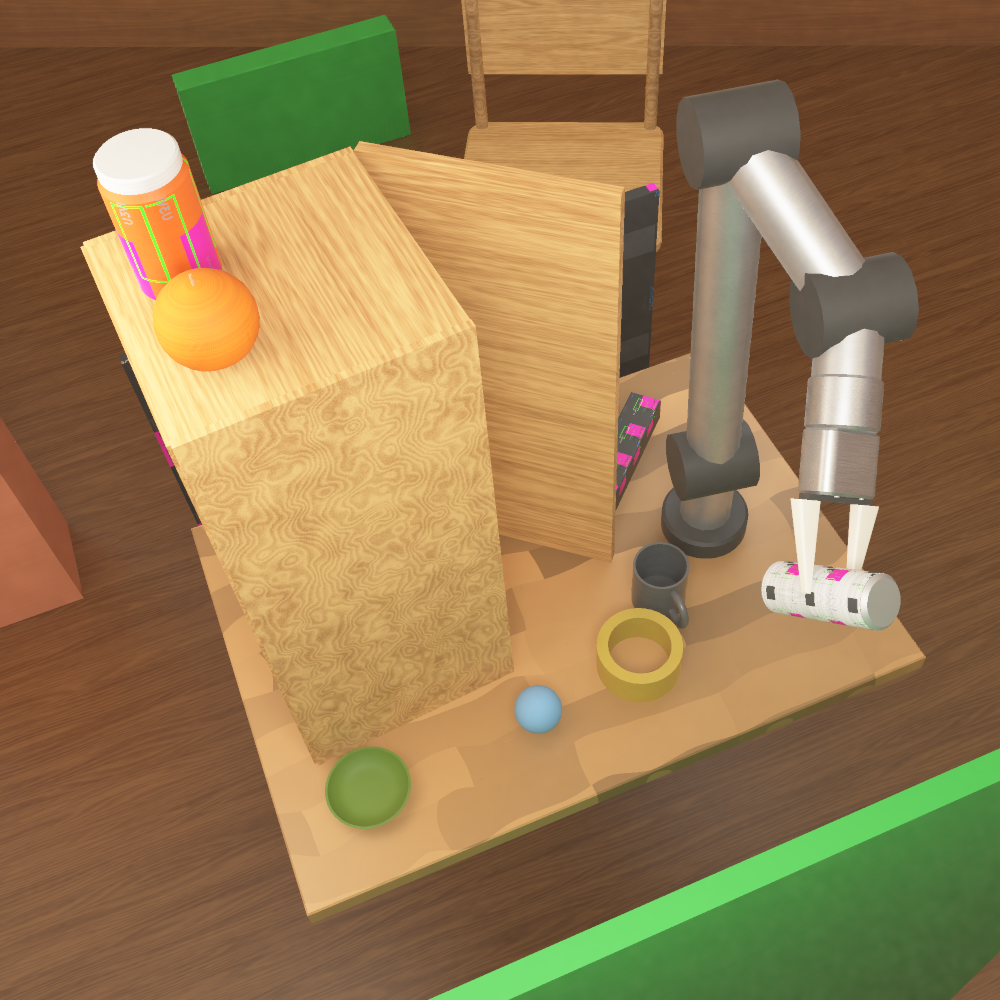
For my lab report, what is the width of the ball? Around 5 cm.
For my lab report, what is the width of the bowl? Around 10 cm.
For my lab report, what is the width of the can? Around 5 cm.
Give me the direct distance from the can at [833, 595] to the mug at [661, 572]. Around 43 cm.
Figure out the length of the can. Around 14 cm.
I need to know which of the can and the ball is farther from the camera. The ball.
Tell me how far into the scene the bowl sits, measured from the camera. Around 136 cm.
